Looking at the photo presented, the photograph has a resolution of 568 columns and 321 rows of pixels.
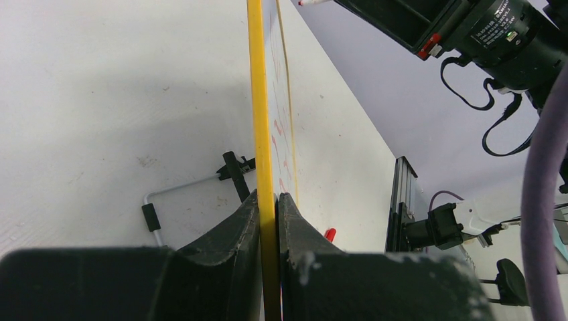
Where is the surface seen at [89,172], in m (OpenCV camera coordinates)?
(-0.172, 0.008, 0.257)

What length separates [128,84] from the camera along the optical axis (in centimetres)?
31.6

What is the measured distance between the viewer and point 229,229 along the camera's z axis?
0.302ft

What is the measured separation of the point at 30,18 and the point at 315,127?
0.445 m

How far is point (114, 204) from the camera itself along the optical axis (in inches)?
10.36

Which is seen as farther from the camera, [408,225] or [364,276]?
[408,225]

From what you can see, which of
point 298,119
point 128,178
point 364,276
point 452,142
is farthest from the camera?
point 452,142

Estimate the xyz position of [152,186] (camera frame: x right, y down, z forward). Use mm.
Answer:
(-133, 23, 295)

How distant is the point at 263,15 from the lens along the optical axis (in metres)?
0.133

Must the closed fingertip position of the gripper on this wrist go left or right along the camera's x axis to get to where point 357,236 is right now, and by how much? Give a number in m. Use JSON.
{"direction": "right", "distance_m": 0.148}

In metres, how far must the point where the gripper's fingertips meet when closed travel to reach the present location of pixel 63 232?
0.190

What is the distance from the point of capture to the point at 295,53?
64.2cm

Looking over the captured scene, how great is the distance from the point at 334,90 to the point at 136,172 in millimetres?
553

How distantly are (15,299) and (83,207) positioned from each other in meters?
0.257

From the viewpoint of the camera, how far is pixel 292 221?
0.099 m

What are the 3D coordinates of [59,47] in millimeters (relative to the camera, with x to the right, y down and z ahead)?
(-215, -112, 276)

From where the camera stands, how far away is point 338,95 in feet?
2.407

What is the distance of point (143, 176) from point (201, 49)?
224mm

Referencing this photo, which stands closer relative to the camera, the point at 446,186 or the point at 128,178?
the point at 128,178

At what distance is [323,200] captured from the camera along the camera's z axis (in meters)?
0.512

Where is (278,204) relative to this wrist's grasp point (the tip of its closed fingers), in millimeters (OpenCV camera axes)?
(3, 0, -28)

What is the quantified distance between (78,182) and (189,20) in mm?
294

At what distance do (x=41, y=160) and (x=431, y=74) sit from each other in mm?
821

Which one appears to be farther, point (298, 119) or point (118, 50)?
point (298, 119)

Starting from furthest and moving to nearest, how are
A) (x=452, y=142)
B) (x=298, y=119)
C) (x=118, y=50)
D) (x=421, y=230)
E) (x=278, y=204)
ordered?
(x=452, y=142) > (x=421, y=230) > (x=298, y=119) > (x=118, y=50) > (x=278, y=204)

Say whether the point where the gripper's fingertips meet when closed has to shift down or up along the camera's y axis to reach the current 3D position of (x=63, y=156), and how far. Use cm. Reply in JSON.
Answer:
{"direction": "up", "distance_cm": 2.4}

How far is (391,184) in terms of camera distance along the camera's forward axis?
785mm
